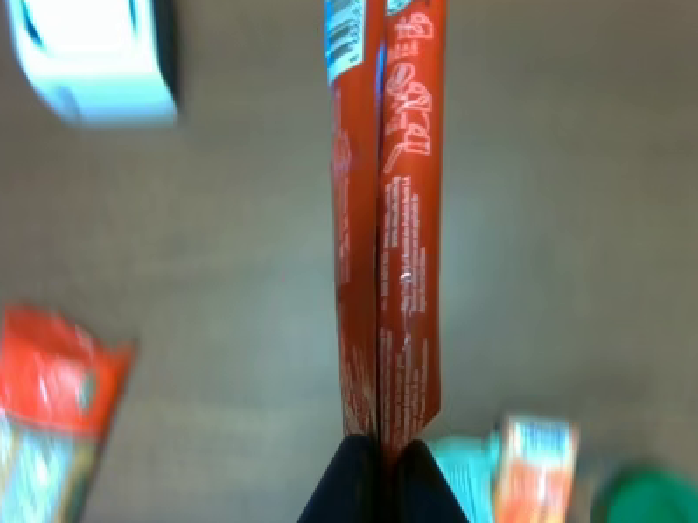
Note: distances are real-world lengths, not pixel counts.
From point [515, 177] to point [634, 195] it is 4 inches.
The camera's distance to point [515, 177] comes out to 17 inches.
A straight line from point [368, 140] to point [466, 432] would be 13 inches long.
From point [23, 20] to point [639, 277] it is 18 inches.
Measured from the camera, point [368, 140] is 4 inches away.
